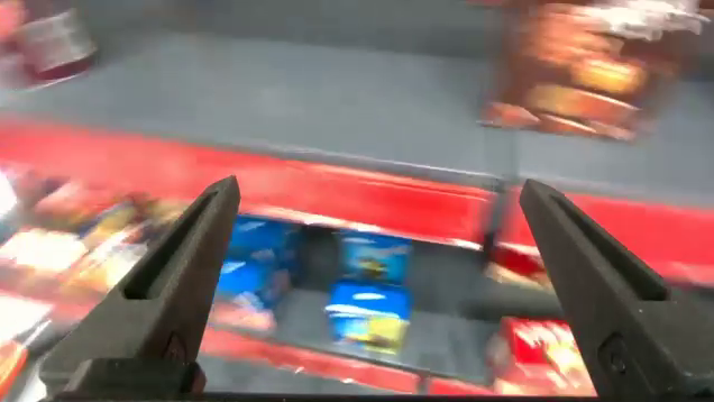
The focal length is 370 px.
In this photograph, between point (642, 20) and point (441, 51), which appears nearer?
point (642, 20)

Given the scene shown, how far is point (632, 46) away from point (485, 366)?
0.468 meters

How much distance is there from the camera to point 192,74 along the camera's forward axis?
0.306 m

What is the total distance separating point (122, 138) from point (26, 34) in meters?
0.115

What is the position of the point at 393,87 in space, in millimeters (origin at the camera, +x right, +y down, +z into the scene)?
(29, -90, 289)

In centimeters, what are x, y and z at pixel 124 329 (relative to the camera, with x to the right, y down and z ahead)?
(-4.3, 2.4, 6.8)

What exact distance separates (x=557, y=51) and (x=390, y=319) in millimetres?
352

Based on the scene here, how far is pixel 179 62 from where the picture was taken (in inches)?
12.56

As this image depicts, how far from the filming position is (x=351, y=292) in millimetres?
468

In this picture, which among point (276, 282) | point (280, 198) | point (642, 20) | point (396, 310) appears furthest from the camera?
point (276, 282)

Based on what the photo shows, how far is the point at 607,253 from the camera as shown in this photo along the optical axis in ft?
0.291

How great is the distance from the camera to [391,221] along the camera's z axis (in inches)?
9.66

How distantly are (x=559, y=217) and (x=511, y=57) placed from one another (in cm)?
14.8

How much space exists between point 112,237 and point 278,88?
1.389 ft

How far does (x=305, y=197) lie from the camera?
9.74 inches

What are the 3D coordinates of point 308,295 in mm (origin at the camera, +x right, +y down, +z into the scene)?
(-81, 157, 605)

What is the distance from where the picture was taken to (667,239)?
21.3 centimetres

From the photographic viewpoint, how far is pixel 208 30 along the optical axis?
13.82 inches

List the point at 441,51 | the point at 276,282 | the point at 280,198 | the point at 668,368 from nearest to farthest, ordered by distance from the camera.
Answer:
the point at 668,368, the point at 280,198, the point at 441,51, the point at 276,282

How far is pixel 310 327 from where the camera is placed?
22.54 inches

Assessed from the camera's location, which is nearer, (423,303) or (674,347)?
(674,347)

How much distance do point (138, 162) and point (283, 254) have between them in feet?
1.010

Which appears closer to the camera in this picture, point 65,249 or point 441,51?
point 441,51
